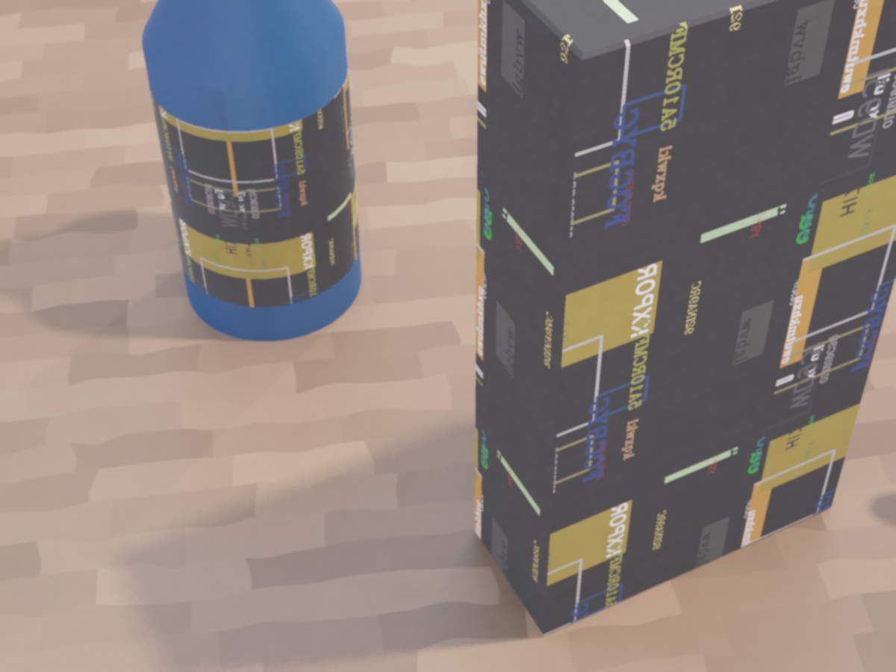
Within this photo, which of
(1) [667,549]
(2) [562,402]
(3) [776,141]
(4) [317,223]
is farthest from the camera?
(4) [317,223]

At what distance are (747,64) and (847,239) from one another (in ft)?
0.226

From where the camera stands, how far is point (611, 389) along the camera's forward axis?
12.78 inches

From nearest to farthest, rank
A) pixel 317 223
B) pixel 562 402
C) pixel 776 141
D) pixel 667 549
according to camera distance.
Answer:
pixel 776 141 → pixel 562 402 → pixel 667 549 → pixel 317 223

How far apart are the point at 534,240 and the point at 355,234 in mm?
166

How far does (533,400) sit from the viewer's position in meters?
0.332

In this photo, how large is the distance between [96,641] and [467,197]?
0.678ft

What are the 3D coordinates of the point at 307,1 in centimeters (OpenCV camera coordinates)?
(-3.8, -9.1, 39.9)

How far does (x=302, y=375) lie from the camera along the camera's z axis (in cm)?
45.0

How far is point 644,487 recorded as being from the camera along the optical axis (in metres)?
0.358

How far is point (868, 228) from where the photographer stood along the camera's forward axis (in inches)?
13.03

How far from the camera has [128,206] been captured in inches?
20.04

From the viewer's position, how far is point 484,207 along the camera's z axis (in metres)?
0.320

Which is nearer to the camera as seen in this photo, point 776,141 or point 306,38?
point 776,141

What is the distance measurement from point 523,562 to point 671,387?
0.229 feet

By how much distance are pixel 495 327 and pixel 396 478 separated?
0.315 ft

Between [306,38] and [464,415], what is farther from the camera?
[464,415]

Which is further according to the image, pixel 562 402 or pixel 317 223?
pixel 317 223

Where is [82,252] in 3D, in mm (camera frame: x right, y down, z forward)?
(-123, -28, 492)

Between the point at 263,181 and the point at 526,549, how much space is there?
13.0 centimetres

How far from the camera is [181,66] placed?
1.299ft

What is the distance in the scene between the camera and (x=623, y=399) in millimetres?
329

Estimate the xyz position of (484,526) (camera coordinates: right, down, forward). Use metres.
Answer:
(0.010, 0.052, 0.396)
